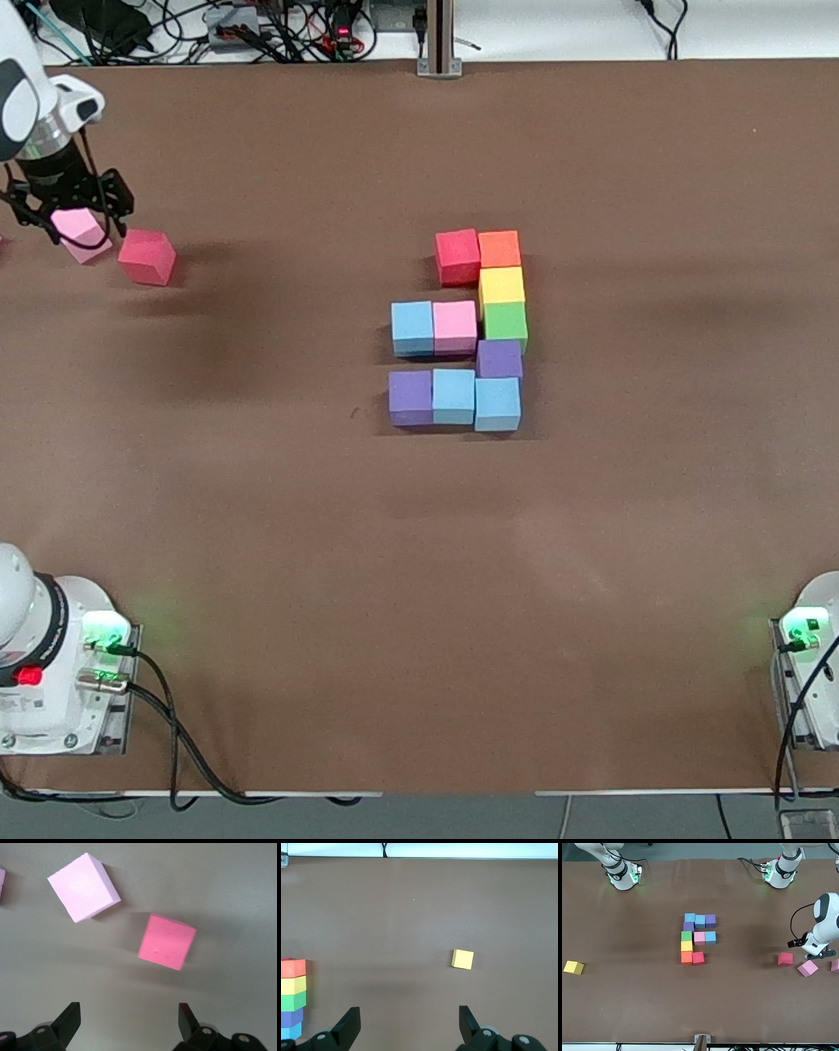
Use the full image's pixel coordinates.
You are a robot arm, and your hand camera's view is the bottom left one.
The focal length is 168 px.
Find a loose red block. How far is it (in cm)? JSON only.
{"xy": [166, 948], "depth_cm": 22.3}
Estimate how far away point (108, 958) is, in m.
0.296
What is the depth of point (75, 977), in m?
0.312
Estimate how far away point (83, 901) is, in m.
0.213
